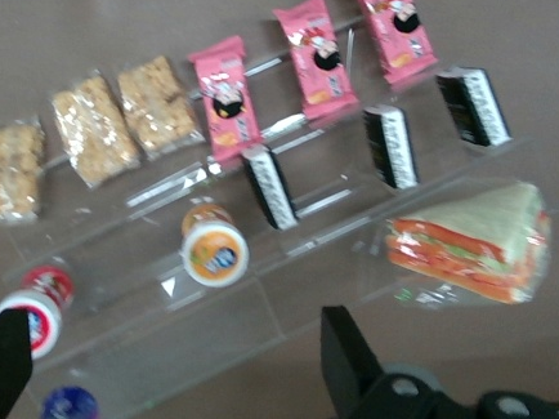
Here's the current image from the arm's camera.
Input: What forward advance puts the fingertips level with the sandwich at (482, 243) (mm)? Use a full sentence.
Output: Looking down the gripper's axis, the fingertips are behind the sandwich at (482, 243) by 210 mm.
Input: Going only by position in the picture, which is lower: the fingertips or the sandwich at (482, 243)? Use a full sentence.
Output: The fingertips are lower in the picture.
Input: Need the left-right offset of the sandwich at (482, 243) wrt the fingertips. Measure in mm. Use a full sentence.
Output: For the fingers to line up with the sandwich at (482, 243), the hand should shift 211 mm right.
